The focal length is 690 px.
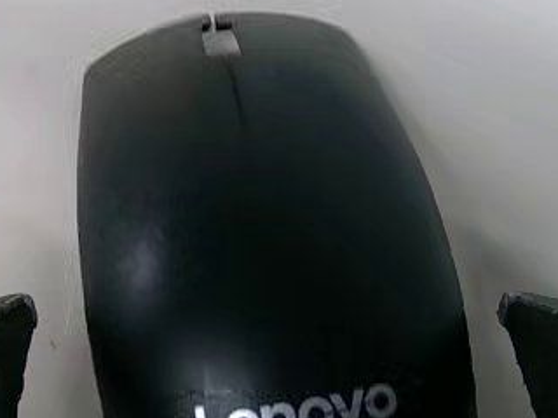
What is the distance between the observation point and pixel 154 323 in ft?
0.29

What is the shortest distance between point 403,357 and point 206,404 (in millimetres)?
26

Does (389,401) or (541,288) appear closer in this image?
(389,401)

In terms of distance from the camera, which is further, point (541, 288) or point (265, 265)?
point (541, 288)

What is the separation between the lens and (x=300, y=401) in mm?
82

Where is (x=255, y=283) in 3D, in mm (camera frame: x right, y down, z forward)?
(-3, 10, 89)

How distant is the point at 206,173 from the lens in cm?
10.1

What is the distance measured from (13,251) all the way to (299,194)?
0.05 meters

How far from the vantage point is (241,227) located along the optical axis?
94mm

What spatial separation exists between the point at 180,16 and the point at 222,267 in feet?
0.26

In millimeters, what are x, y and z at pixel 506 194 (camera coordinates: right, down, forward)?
(40, -3, 126)

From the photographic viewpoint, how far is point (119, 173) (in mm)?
106

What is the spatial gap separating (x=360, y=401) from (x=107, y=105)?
67 mm

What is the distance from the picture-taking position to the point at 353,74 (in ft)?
0.41

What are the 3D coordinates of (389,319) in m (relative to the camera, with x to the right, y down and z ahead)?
(0.014, 0.014, 0.089)

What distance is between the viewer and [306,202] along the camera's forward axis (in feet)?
0.32

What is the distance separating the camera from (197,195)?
99 millimetres

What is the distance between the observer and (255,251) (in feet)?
0.30

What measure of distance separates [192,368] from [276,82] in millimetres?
53
